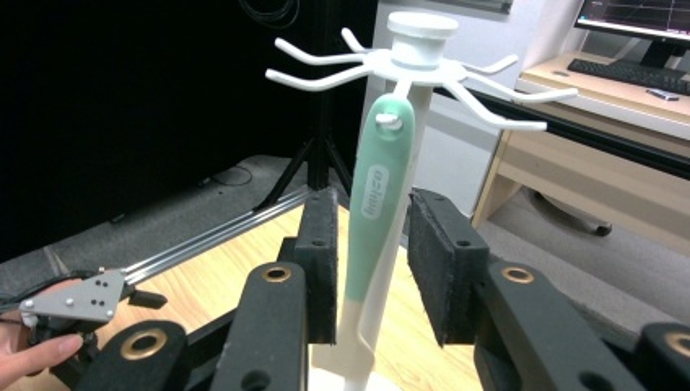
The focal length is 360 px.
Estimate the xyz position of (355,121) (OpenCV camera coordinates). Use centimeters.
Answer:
(5.4, -35.5, 170.9)

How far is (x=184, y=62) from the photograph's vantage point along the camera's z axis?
4.380 ft

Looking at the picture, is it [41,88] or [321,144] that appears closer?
[41,88]

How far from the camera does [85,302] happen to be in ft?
1.064

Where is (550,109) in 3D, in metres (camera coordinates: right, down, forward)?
(0.722, -0.298, 1.230)

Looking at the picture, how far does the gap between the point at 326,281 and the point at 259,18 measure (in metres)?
1.548

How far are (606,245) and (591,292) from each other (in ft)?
1.283

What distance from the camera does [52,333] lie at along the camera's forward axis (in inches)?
12.79

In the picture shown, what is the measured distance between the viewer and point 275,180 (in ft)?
6.228

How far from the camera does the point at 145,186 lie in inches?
57.44

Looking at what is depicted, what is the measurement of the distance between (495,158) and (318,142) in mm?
771

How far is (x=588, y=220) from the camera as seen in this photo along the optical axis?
68.86 inches

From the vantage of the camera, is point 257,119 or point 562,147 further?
point 257,119

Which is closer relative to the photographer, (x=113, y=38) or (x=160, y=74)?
(x=113, y=38)

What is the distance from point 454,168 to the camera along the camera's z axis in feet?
5.250

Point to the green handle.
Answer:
[378, 204]

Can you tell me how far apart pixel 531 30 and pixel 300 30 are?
0.927 meters

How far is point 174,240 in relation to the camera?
4.871 feet
